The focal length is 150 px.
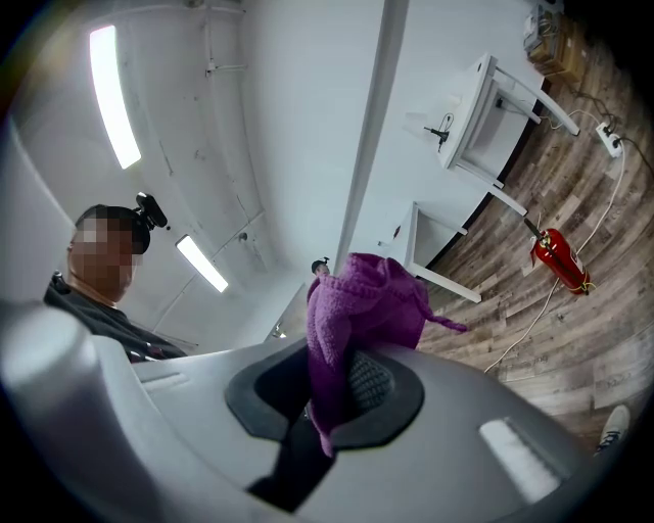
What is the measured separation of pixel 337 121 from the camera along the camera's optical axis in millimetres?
1180

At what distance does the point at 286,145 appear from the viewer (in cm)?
158.6

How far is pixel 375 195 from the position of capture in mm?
1743

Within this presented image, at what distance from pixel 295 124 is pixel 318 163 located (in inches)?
20.14

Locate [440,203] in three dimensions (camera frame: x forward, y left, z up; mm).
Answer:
(1420, -1187, 582)

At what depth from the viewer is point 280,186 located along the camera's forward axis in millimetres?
2112

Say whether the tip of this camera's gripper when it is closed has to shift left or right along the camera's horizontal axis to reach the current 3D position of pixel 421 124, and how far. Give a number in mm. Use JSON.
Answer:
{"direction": "right", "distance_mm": 793}

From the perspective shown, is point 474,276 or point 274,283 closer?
point 474,276

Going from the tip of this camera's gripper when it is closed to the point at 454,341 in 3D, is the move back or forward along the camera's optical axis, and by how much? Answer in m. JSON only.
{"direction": "forward", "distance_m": 0.889}

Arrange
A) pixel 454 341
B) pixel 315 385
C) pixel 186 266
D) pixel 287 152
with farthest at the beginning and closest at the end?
pixel 186 266 > pixel 287 152 > pixel 454 341 > pixel 315 385

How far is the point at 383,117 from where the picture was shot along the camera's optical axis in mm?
1098

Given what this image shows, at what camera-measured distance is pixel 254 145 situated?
173.6cm

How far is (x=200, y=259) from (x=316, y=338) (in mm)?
2286

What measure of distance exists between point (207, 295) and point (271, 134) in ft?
9.892

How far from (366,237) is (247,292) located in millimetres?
2931

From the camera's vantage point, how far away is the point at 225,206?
2.115 metres

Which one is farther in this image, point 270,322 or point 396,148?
point 270,322

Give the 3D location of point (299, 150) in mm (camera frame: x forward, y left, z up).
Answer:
(1577, 359, 1245)

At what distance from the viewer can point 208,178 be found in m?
1.659

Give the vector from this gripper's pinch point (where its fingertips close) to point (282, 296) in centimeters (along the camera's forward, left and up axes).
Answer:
(337.3, 112.2, -86.3)

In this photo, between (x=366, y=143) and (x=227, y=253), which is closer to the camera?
(x=366, y=143)

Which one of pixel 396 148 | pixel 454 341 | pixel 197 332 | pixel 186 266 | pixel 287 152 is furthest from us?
pixel 197 332

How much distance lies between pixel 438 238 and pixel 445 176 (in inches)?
31.21

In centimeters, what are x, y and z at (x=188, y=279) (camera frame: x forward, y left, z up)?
(202.7, 235.7, -36.1)

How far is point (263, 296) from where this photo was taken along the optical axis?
3387 millimetres

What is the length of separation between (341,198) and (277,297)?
269.5 cm

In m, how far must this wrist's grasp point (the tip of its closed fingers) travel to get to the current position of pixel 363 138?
1.742
